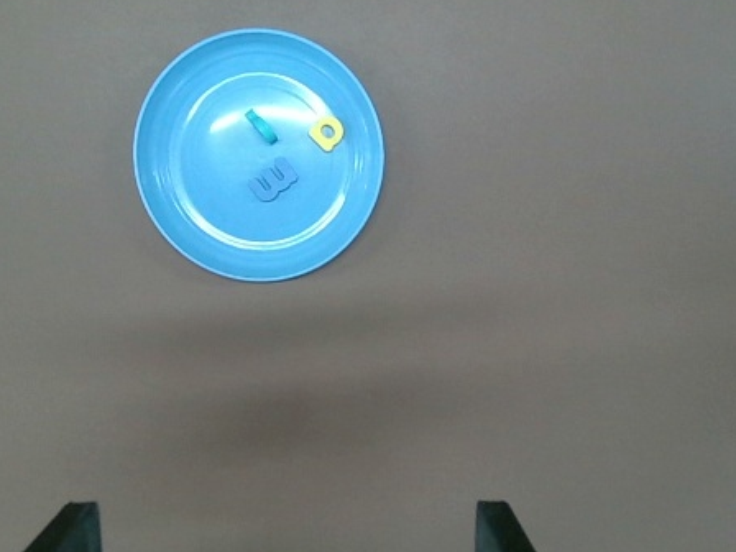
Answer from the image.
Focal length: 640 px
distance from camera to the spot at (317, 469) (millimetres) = 569
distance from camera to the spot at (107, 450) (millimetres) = 548
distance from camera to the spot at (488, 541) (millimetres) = 138
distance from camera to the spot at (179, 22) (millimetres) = 498
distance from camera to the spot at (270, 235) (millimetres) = 525
